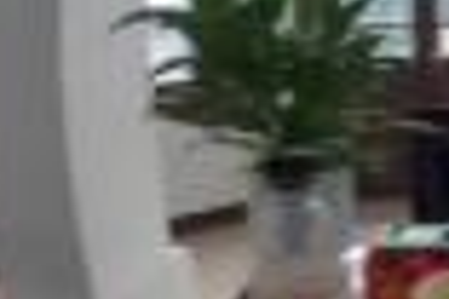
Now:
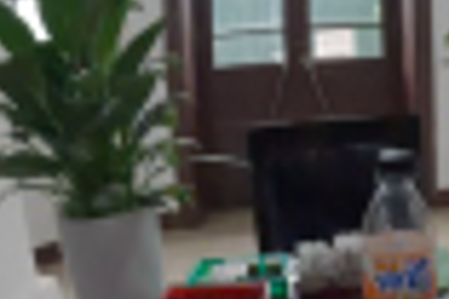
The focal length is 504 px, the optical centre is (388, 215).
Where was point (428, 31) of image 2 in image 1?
out of view
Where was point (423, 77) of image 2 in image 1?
out of view
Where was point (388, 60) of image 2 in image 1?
out of view
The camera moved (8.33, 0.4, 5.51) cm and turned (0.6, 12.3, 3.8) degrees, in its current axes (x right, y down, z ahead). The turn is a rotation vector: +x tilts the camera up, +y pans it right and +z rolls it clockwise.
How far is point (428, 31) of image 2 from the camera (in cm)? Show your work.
Match in image 1: out of view, so can't triangulate
Estimated depth ≈ 310.0 cm
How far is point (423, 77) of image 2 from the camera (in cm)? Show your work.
Match in image 1: out of view, so can't triangulate
Estimated depth ≈ 318.9 cm
